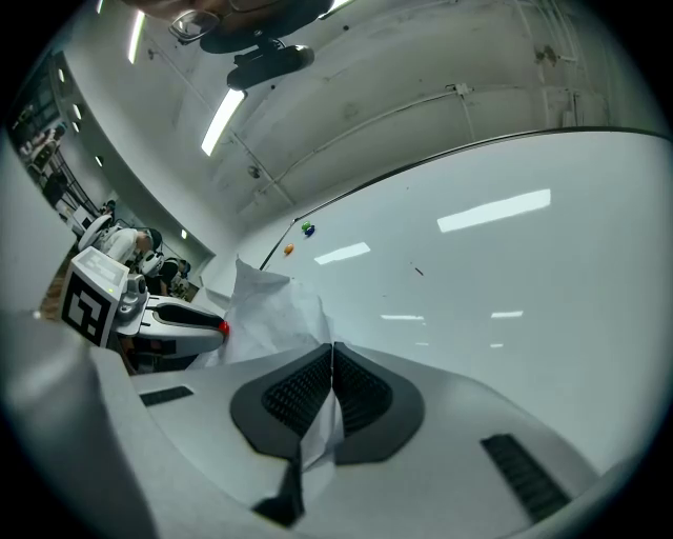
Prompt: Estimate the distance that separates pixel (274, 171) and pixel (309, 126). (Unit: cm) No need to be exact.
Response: 80 cm

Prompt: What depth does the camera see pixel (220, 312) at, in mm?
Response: 1773 mm

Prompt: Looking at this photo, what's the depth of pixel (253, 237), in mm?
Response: 2332 mm

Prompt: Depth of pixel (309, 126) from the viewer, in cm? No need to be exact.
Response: 135 cm

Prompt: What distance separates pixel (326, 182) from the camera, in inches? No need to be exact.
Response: 70 in

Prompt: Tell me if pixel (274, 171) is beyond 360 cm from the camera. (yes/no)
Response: no

